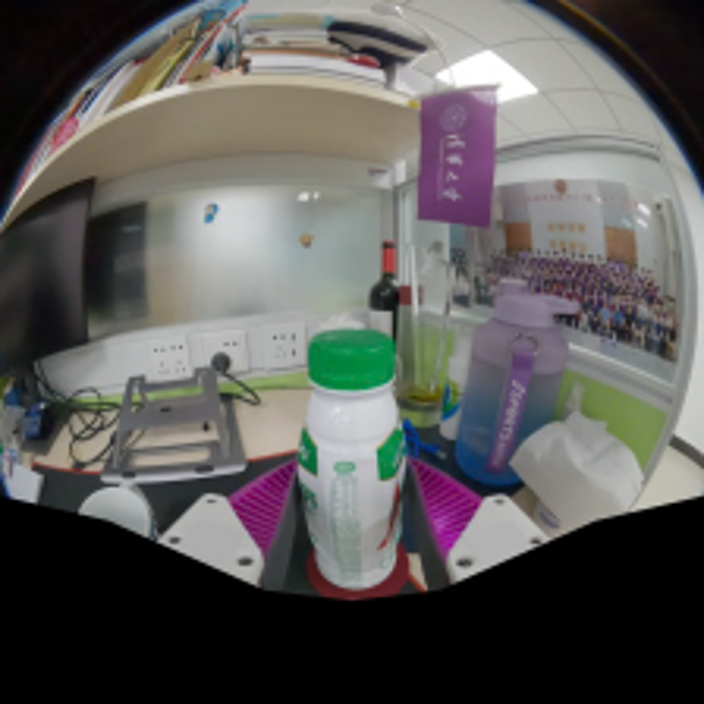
Query: Point column 243, row 177 and point column 344, row 221: which of them is farther from the lens?
Result: point column 344, row 221
Query: Estimate the camera's range to point column 413, row 542. Use inches. Just the number.
Result: 8.2
Query: Can you tell me whether point column 347, row 372 or point column 444, row 234 is closer to the camera?
Result: point column 347, row 372
Query: how far away is point column 287, row 205 from the camera in this shot
Use inches. Just the number.
Result: 18.6
Query: What distance is there between point column 413, row 542 and point column 347, row 372? Use inches. Just the number.
Result: 8.2
Query: Any idea how far point column 381, row 369 is from point column 444, row 234? Use inches. Just the number.
Result: 15.8
Query: Distance, point column 344, row 221 to point column 243, row 177? Use inches. Just the number.
Result: 9.0
Query: Point column 381, row 369 — depth? Use inches. Just the number.
Result: 4.4
